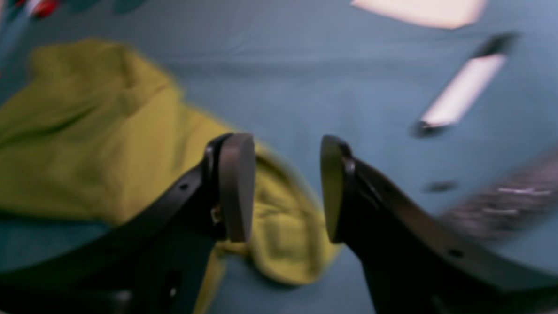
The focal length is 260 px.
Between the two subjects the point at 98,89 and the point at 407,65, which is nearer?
the point at 407,65

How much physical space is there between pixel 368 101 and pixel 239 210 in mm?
239

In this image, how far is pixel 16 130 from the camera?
0.340m

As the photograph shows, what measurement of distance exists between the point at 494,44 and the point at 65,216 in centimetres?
52.6

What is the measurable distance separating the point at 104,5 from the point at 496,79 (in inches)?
21.93

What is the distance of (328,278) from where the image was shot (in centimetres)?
24.0

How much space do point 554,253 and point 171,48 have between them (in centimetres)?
47.6

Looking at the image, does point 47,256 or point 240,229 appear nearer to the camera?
point 240,229

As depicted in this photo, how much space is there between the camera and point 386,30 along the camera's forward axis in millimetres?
302

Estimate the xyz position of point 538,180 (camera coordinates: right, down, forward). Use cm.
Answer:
(22.8, 2.0, 21.7)

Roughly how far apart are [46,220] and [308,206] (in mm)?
326

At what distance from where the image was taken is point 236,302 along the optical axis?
0.252m

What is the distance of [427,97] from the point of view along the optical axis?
269 mm

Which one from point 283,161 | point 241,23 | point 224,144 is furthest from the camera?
point 241,23

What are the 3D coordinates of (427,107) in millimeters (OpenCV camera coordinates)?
(156, -52, 266)

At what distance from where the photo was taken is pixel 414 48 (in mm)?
288

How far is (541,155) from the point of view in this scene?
226mm

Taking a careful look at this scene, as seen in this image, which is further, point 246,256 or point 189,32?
point 189,32

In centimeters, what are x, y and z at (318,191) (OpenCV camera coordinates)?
(4.1, 3.5, 26.7)

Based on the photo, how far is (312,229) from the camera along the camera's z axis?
252 mm

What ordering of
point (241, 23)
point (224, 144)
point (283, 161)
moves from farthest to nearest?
point (241, 23), point (283, 161), point (224, 144)

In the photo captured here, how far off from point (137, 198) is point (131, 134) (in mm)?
80

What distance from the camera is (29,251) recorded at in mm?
316
